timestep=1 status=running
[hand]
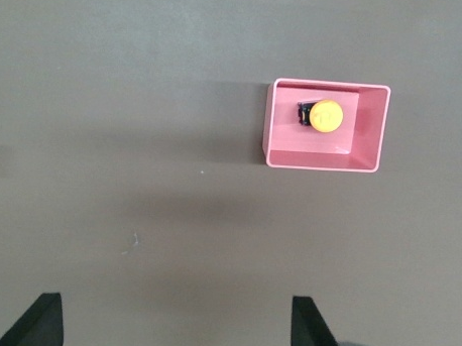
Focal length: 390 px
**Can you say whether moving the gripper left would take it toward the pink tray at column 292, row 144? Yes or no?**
no

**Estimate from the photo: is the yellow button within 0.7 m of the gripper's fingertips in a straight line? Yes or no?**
yes

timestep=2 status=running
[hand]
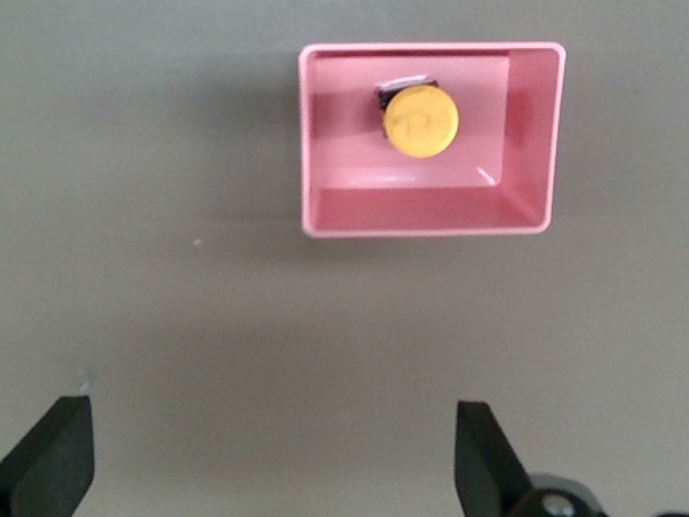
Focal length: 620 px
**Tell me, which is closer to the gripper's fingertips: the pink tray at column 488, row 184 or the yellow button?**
the yellow button

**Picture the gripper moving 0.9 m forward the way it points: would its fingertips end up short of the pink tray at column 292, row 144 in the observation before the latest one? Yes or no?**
no

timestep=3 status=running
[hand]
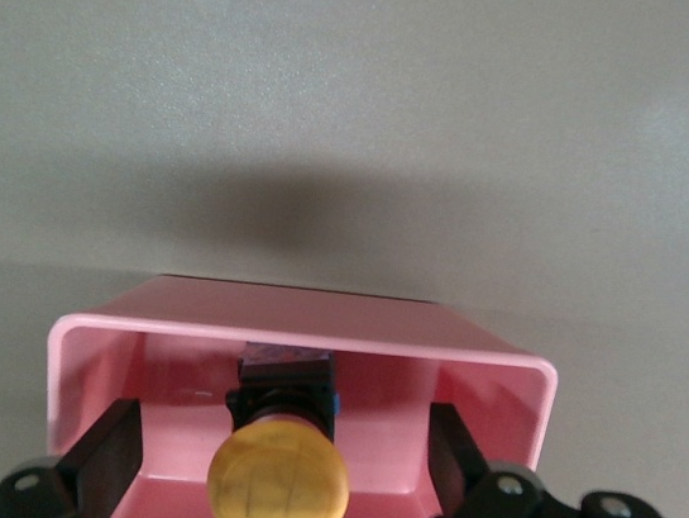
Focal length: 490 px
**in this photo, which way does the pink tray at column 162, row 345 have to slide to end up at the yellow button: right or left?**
right

